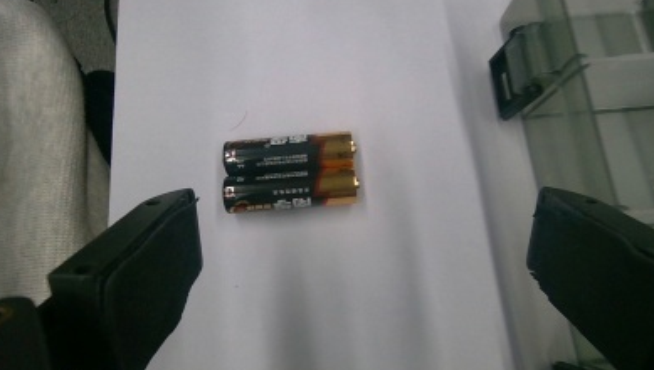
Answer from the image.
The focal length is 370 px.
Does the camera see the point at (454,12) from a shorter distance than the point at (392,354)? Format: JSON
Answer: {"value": false}
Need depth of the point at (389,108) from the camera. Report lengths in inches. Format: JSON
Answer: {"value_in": 6.1}
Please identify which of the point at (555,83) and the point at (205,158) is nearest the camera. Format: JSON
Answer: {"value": "point at (555,83)"}
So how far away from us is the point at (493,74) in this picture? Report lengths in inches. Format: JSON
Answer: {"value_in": 5.9}
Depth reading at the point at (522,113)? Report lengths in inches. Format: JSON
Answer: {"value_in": 5.9}
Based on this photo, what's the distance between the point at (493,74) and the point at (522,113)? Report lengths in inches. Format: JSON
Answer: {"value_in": 0.8}
